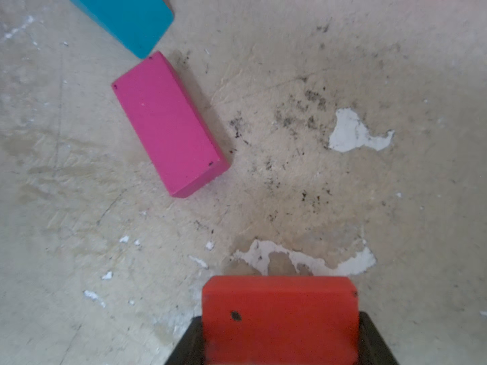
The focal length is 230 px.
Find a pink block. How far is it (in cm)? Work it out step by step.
Location: (174, 133)
Endpoints: (141, 141), (196, 109)
Span in pixels = sqrt((196 - 141)**2 + (141 - 109)**2) = 64 px
Real span ~ 2.9 cm
Depth = focal length * real span / span in pixels = 230 * 2.9 / 64 = 10.4 cm
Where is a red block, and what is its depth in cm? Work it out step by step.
Location: (272, 320)
Endpoints: (202, 320), (358, 322)
Span in pixels = sqrt((358 - 202)**2 + (322 - 320)**2) = 156 px
Real span ~ 5.9 cm
Depth = focal length * real span / span in pixels = 230 * 5.9 / 156 = 8.7 cm
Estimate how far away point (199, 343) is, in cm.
8.3
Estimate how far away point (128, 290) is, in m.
0.12
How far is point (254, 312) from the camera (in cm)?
8.6
